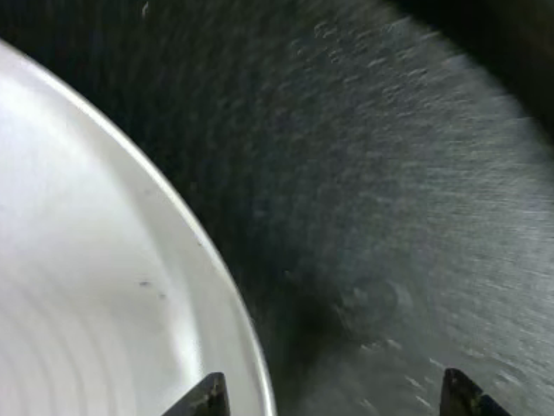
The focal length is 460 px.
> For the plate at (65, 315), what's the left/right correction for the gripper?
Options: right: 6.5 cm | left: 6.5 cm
left: 6.5 cm
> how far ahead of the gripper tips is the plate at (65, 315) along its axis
1.9 cm.
